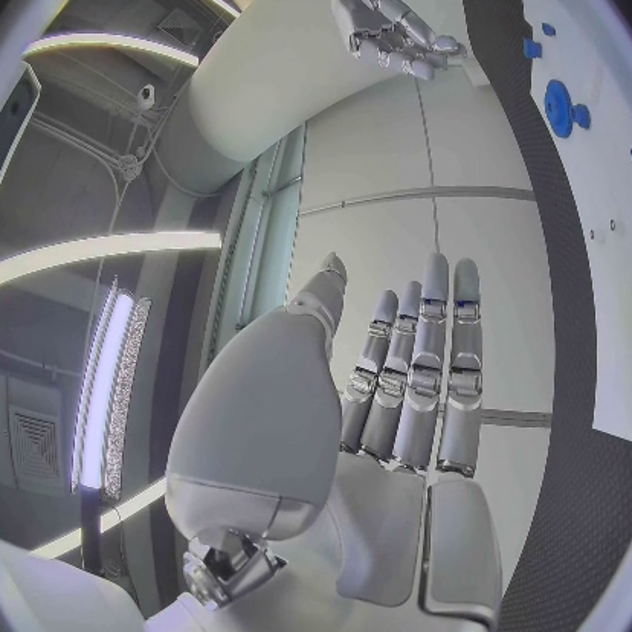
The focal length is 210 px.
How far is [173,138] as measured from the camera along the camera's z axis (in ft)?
3.998

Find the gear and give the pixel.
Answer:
(562,109)

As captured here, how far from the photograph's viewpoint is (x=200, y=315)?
70.69 inches

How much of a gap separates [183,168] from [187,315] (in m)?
1.135

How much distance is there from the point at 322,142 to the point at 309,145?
0.118 m

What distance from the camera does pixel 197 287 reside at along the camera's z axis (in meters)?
1.917

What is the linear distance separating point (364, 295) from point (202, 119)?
1.509 meters

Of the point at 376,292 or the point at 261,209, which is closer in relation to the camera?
the point at 376,292

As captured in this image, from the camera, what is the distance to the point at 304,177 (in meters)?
1.356

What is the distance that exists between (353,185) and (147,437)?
8.209 ft

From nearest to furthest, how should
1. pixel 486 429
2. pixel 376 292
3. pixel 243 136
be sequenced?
pixel 486 429, pixel 376 292, pixel 243 136

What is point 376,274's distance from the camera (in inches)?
40.60

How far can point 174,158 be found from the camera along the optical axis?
1.385 metres

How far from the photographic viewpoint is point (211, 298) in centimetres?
175.3

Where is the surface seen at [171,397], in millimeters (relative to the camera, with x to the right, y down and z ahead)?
(-1453, 636, 1723)

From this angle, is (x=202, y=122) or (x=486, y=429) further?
(x=202, y=122)

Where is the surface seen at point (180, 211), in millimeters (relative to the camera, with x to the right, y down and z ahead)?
(-1376, -878, 1781)

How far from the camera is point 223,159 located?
1507 millimetres
